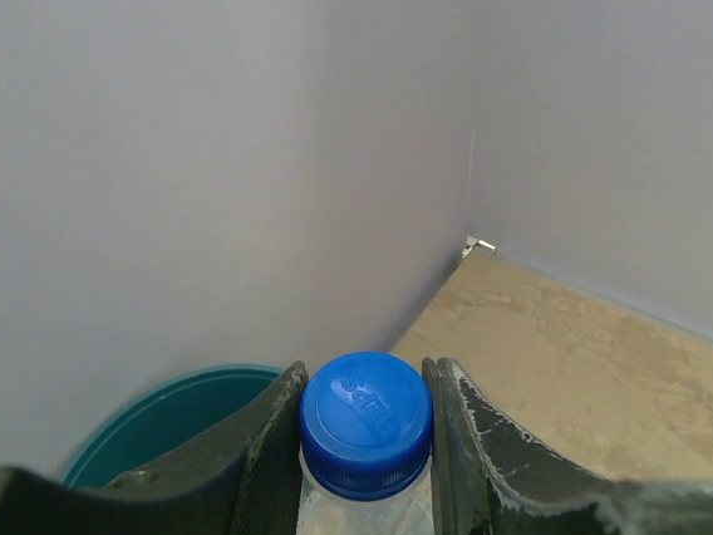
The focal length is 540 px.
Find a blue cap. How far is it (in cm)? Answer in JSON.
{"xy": [365, 401], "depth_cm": 11.6}
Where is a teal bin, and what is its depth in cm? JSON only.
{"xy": [195, 401], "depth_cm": 48.6}
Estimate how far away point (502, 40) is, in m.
0.711
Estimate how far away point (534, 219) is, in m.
0.862
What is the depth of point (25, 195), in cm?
32.6
